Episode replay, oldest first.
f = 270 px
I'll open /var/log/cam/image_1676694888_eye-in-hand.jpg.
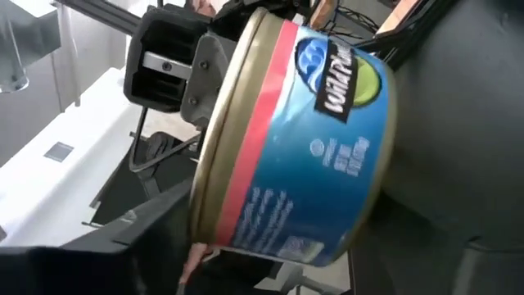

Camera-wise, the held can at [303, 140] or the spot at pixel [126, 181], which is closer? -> the held can at [303, 140]
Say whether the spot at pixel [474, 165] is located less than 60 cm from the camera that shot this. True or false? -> true
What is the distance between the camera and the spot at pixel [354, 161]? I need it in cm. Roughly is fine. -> 8 cm
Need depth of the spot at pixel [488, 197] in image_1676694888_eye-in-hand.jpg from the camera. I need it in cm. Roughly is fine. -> 25 cm
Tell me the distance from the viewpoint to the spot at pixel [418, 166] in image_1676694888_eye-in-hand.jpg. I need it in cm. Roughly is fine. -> 35 cm
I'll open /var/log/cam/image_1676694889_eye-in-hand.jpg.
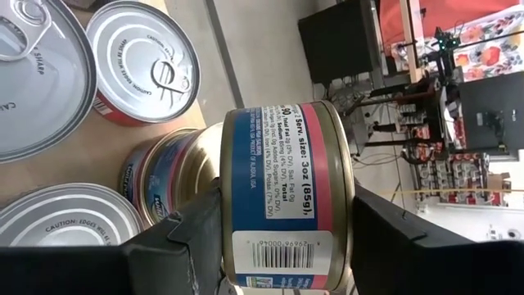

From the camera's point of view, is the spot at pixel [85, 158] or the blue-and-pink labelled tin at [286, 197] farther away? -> the spot at pixel [85, 158]
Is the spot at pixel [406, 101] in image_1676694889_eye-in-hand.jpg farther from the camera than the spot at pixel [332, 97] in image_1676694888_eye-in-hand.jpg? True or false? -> true
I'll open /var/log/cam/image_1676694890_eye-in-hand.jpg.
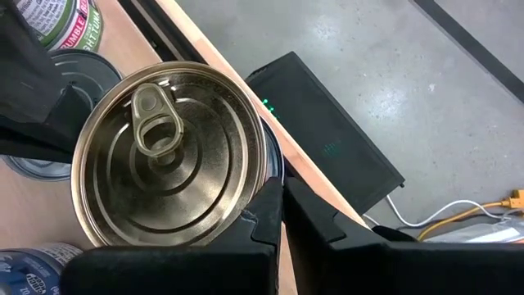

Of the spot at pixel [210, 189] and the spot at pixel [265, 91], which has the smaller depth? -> the spot at pixel [210, 189]
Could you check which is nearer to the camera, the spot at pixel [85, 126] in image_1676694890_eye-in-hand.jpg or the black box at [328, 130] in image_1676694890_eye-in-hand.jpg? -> the spot at pixel [85, 126] in image_1676694890_eye-in-hand.jpg
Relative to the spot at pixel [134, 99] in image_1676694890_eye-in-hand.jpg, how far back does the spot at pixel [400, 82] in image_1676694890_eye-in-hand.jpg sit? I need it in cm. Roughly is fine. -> 92 cm
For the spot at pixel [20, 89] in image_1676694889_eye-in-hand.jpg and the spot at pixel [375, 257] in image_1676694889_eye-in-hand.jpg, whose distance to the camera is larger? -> the spot at pixel [20, 89] in image_1676694889_eye-in-hand.jpg
